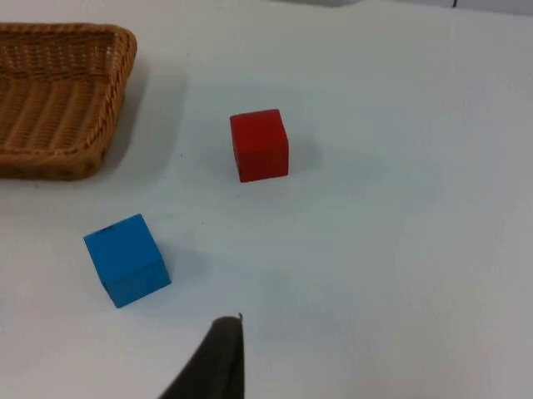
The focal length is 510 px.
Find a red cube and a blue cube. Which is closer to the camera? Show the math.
Red cube: pixel (258, 132), depth ~ 47.9 cm
Blue cube: pixel (125, 253), depth ~ 40.5 cm
Comparison: 40.5 < 47.9
Closer: blue cube
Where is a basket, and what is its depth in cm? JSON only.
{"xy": [65, 71], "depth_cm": 58.0}
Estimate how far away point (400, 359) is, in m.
0.400
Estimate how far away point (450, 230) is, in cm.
46.9
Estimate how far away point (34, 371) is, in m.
0.401
